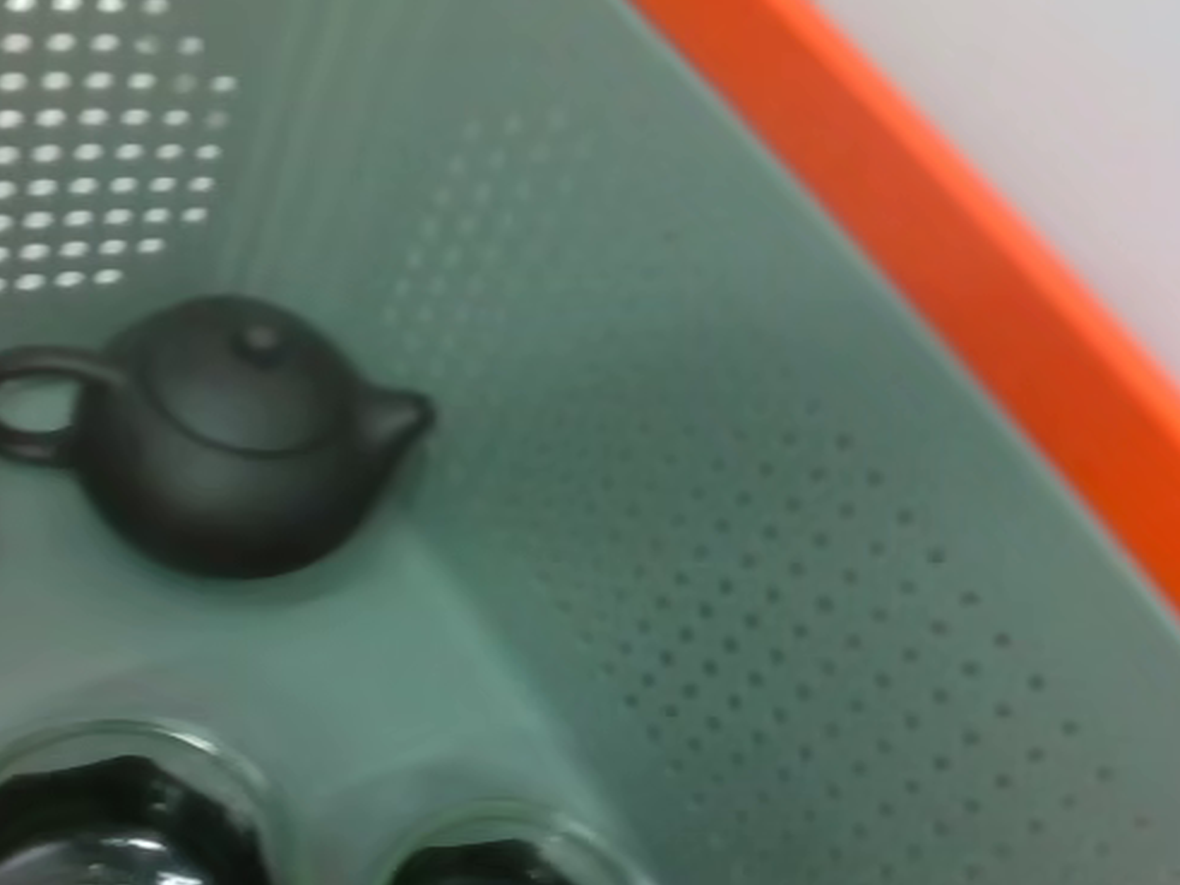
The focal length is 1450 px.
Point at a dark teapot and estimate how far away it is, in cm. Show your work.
Pixel: (227, 438)
Edges: (118, 528), (265, 303)
Size in the image = √((265 − 118)² + (528 − 303)²) = 269 px
Actual size ≈ 7.0 cm
Depth = focal length × actual size / size in the image = 1450 × 7.0 / 269 = 37.7 cm
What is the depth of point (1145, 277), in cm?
32.2
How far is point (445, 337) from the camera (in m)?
0.389
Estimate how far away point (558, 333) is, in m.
0.359
